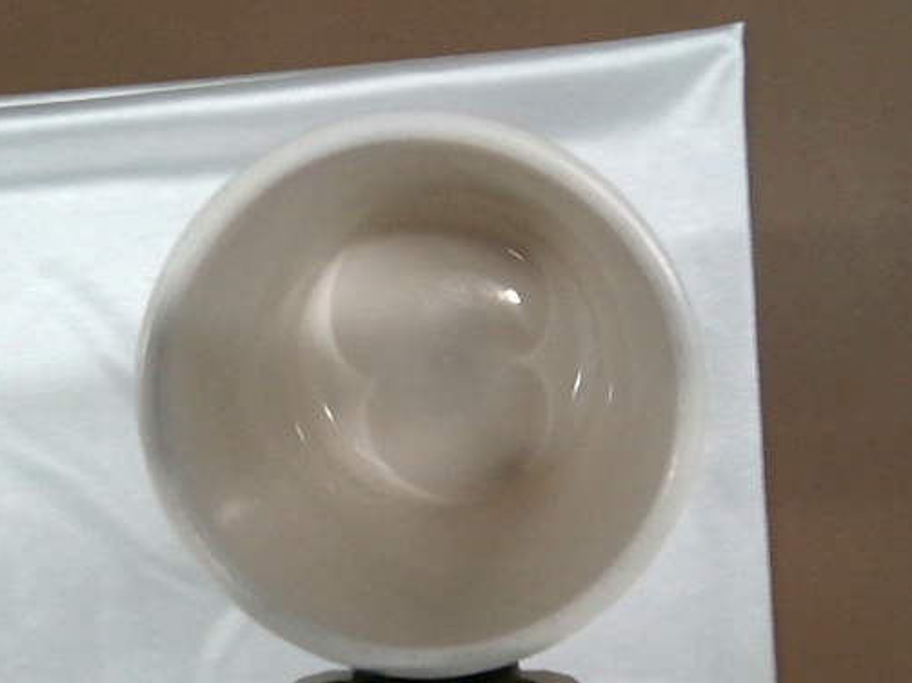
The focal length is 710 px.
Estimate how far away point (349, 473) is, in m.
0.185
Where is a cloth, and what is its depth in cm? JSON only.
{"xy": [64, 622], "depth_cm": 36.2}
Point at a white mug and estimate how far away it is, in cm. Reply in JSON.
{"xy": [424, 373], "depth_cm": 18.9}
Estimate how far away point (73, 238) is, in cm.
34.1
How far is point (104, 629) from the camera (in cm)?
36.2
